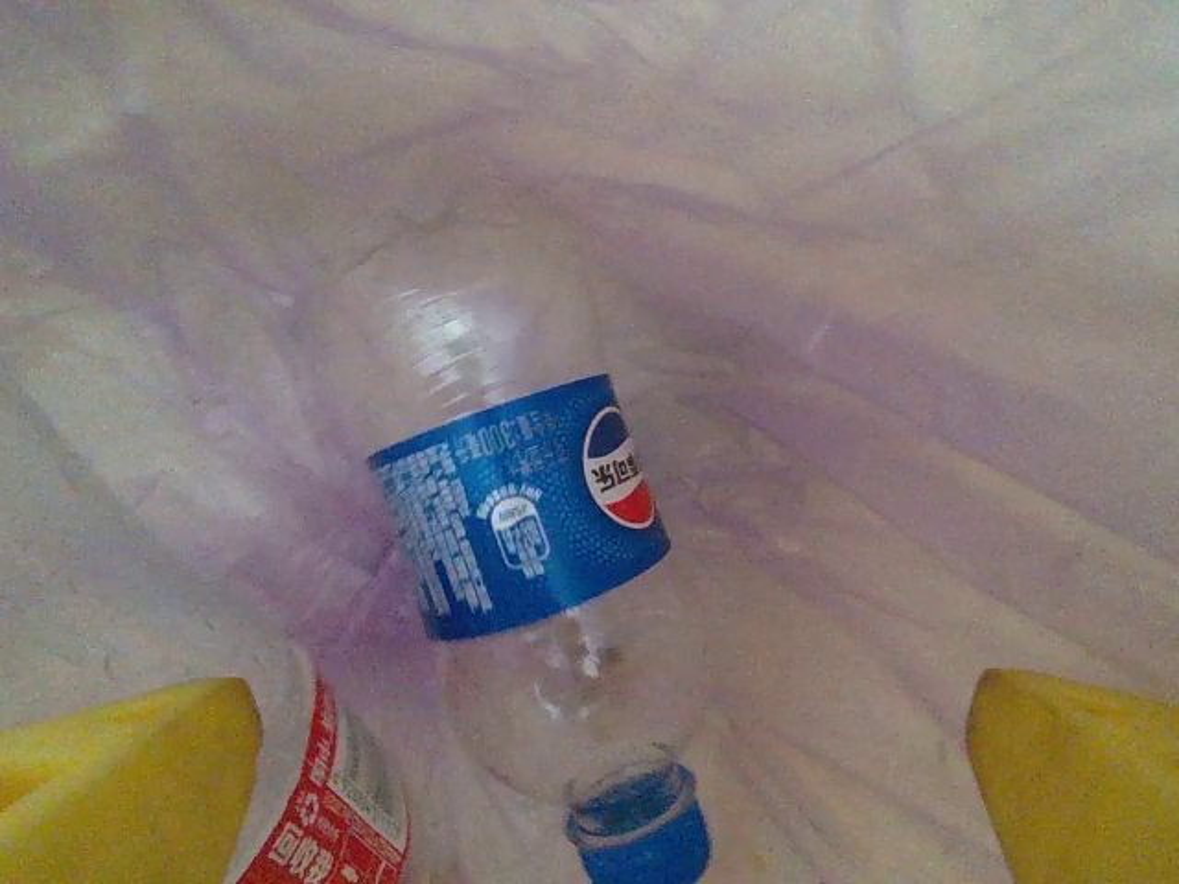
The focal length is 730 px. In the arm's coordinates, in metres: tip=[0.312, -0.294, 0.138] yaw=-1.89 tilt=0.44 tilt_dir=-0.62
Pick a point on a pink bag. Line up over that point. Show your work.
Pink bag: at (885, 277)
Where the gripper would land: (553, 554)
Gap right in the picture ≈ 0.101 m
Gap up in the picture ≈ 0.082 m
Picture right, in the arm's axes = (cos(yaw), sin(yaw)) = (cos(-1.89), sin(-1.89)) = (-0.314, -0.949)
Picture up, in the arm's axes = (-sin(yaw), cos(yaw)) = (0.949, -0.314)
Move = gap right × picture right + gap up × picture up = 0.101 × (-0.314, -0.949) + 0.082 × (0.949, -0.314) = (0.046, -0.122) m
New position = tip + move = (0.312, -0.294) + (0.046, -0.122) = (0.358, -0.416) m
Length of the move = √(0.046² + (-0.122)²) = 0.130 m
Lined up already (within 0.02 m)? 0.130 ≥ 0.02, so no
